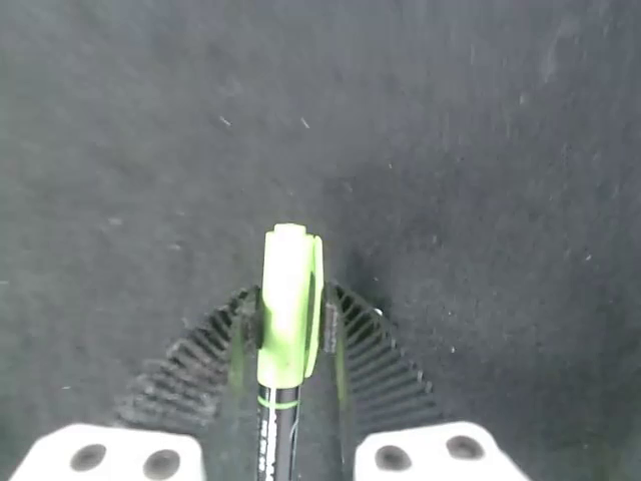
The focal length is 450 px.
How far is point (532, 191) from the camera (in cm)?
14.9
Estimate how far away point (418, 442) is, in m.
0.076
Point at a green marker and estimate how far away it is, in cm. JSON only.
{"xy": [292, 271], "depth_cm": 11.9}
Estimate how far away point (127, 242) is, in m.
0.157
